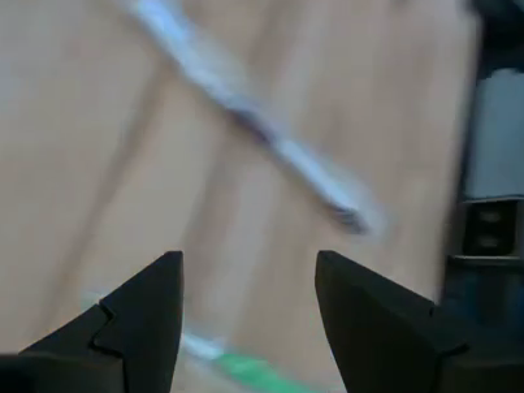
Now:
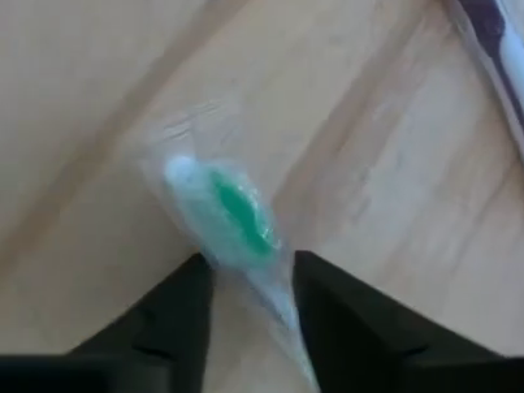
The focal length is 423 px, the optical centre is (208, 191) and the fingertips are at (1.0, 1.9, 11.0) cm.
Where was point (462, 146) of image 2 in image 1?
[278, 201]
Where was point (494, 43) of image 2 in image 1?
[276, 146]
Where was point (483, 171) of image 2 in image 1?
[297, 211]
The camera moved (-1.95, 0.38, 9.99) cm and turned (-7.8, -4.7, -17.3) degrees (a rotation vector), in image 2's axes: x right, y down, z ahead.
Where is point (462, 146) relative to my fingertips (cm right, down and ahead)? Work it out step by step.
Same point in image 1: (278, 201)
Lens distortion: small
Without the rotation = (278, 201) rotated by (7.8, 4.7, 17.3) degrees = (316, 170)
Disparity in x = 316 - 462 = -146 px
Pixels from centre = 316 - 208 = 108 px
Depth = (focal length * move right - pixels from centre * move ahead) / disparity = (423 * (-1.95) - 108 * 9.99) / (-146) = (-824.85 - 1078.92) / (-146) = -1903.77 / (-146) = 13.0 cm
Right of the camera = (x - centre x) * depth / focal length = (462 - 208) * 13.0 / 423 = 7.8 cm
Down from the camera = (y - centre y) * depth / focal length = (146 - 191) * 13.0 / 423 = -1.4 cm
Offset = (right, down, depth) - fingertips = (7.8, -1.4, 13.0) - (1.0, 1.9, 11.0) = (6.8, -3.3, 2.0) cm
Between the fingers? no
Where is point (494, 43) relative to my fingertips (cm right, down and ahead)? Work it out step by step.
Same point in image 1: (276, 146)
Lens distortion: small
Without the rotation = (276, 146) rotated by (7.8, 4.7, 17.3) degrees = (333, 115)
Disparity in x = 333 - 494 = -161 px
Pixels from centre = 333 - 208 = 125 px
Depth = (focal length * move right - pixels from centre * move ahead) / disparity = (423 * (-1.95) - 125 * 9.99) / (-161) = (-824.85 - 1248.75) / (-161) = -2073.6 / (-161) = 12.9 cm
Right of the camera: about 8.9 cm
Down from the camera: about -4.6 cm
Offset = (right, down, depth) - fingertips = (8.9, -4.6, 12.9) - (1.0, 1.9, 11.0) = (7.9, -6.5, 1.9) cm
Between the fingers? no
